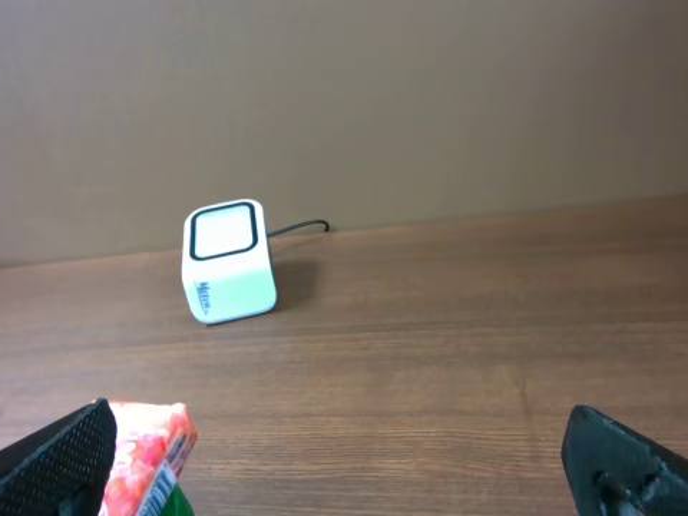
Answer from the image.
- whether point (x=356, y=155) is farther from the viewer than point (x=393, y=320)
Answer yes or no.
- Yes.
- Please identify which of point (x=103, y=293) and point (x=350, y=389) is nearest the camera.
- Point (x=350, y=389).
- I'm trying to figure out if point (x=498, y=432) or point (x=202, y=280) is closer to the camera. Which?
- Point (x=498, y=432).
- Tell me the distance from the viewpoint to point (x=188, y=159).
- Approx. 608 millimetres.
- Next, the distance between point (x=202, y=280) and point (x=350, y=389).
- Approx. 190 millimetres.
